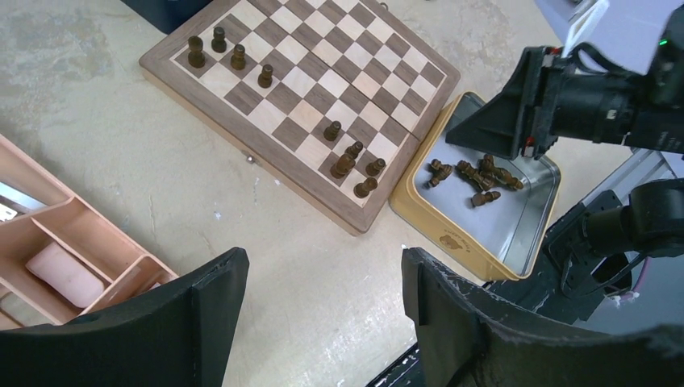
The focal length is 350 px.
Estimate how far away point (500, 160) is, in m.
0.50
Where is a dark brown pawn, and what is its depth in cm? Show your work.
Position in the image: (195, 56)
Edges: (196, 36), (196, 68)
Apparent size = 68 − 36 = 32 px
True size ≈ 3.3 cm
Distance from the camera = focal length × true size / apparent size = 350 × 3.3 / 32 = 36.1 cm
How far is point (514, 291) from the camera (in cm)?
44.7
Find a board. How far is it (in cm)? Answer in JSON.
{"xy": [362, 76], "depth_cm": 42.7}
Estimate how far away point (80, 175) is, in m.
0.31
